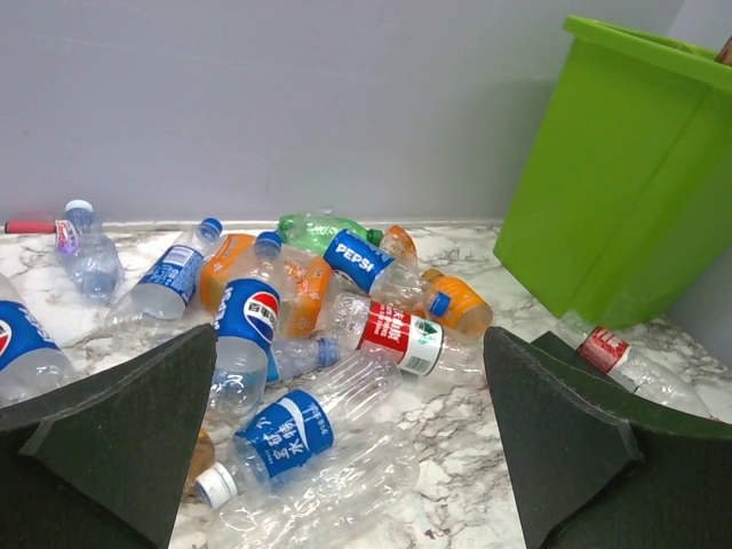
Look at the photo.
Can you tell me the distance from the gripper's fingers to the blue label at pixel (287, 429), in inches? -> Distance is 10.4 in.
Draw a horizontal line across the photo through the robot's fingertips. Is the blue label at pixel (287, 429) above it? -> No.
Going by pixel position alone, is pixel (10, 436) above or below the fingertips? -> Pixel (10, 436) appears below the fingertips in the picture.
